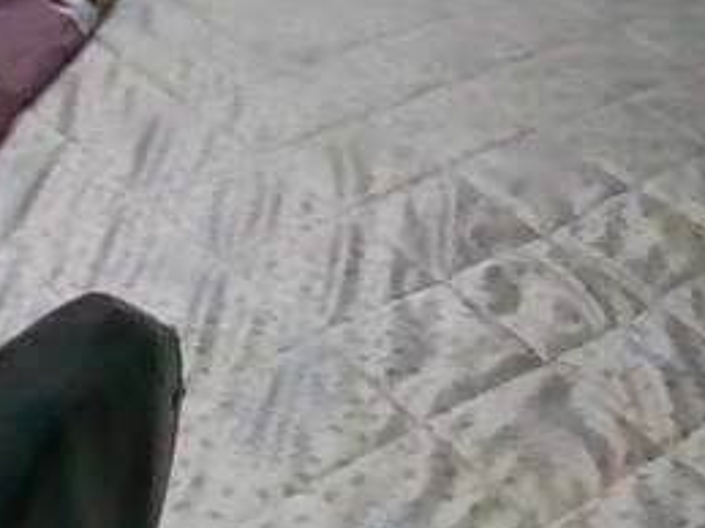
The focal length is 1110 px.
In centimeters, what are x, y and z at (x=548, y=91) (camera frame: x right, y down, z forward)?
(16.2, -14.1, 90.2)

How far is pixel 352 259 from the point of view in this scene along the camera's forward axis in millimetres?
724

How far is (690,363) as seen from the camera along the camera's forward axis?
0.649 m

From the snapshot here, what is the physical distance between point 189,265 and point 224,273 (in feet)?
0.081

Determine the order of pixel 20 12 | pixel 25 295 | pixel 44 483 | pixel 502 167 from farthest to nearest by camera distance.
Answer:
1. pixel 20 12
2. pixel 502 167
3. pixel 25 295
4. pixel 44 483

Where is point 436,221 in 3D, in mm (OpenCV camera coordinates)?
(59, -29, 757)

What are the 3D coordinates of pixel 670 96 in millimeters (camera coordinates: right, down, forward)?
(264, -138, 900)

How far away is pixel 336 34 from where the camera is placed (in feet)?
3.181

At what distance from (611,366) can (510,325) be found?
6.7 centimetres

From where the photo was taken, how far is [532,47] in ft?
3.155

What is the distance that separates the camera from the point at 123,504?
88 millimetres

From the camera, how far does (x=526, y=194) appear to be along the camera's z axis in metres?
0.785

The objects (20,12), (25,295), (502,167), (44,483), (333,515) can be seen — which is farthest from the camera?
(20,12)

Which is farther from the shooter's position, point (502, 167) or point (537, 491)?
point (502, 167)

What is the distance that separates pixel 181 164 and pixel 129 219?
0.070m

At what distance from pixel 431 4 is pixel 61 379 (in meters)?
0.979

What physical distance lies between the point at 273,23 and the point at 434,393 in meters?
0.470

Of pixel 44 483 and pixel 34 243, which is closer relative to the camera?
pixel 44 483

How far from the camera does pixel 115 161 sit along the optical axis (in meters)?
0.809

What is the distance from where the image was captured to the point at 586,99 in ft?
2.926

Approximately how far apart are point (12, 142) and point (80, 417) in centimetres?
78.5

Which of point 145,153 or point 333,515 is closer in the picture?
point 333,515

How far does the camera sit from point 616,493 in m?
0.569
